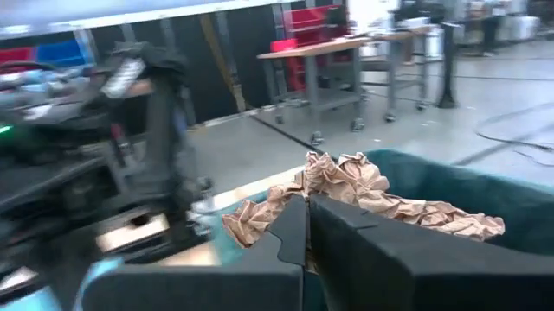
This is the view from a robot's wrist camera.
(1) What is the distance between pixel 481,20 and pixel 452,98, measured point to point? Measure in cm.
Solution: It comes to 301 cm.
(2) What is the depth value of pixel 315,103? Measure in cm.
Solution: That's 303 cm.
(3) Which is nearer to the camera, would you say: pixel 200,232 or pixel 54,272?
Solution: I'd say pixel 54,272.
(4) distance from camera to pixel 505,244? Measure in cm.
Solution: I'd say 20 cm.
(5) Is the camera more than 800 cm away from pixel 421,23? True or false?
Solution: False
